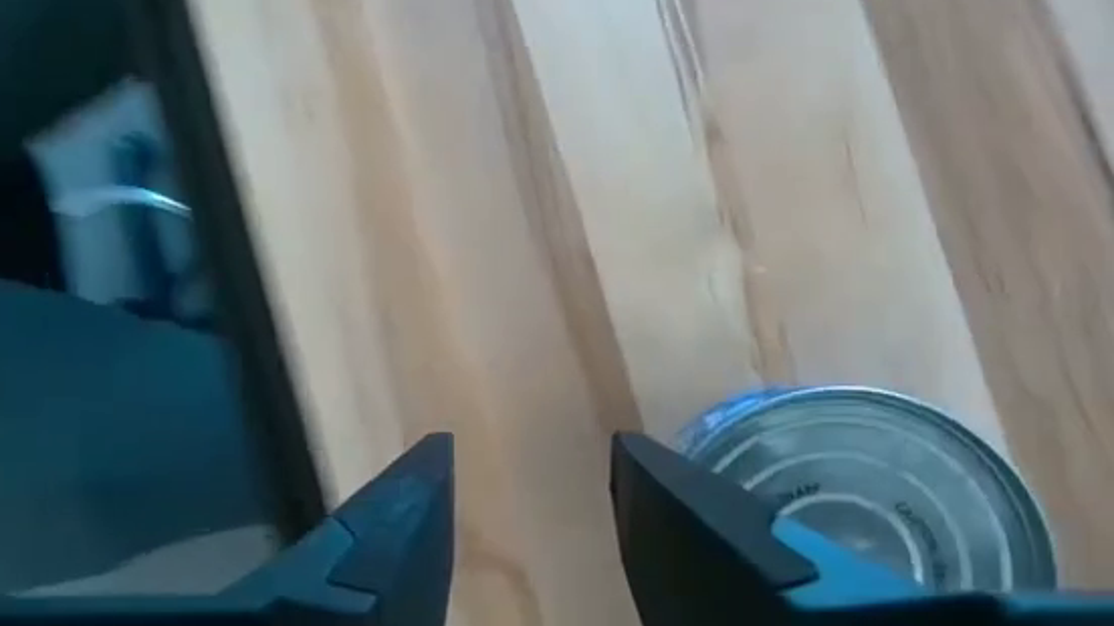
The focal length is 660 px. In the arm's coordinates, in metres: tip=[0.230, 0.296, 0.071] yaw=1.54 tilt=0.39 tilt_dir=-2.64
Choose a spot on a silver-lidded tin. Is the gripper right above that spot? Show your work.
Silver-lidded tin: at (977, 534)
Where the gripper would land: (578, 407)
Error right in the picture ≈ 0.089 m
Error up in the picture ≈ -0.022 m
Picture right, in the arm's axes = (cos(yaw), sin(yaw)) = (cos(1.54), sin(1.54)) = (0.031, 1.000)
Picture up, in the arm's axes = (-sin(yaw), cos(yaw)) = (-1.000, 0.031)
Move = error right × picture right + error up × picture up = 0.089 × (0.031, 1.000) + (-0.022) × (-1.000, 0.031) = (0.025, 0.088) m
Target = tip + move = (0.230, 0.296) + (0.025, 0.088) = (0.255, 0.384) m
Length of the move = √(0.025² + 0.088²) = 0.091 m
Lined up (within 0.02 m)? 0.091 ≥ 0.02, so no
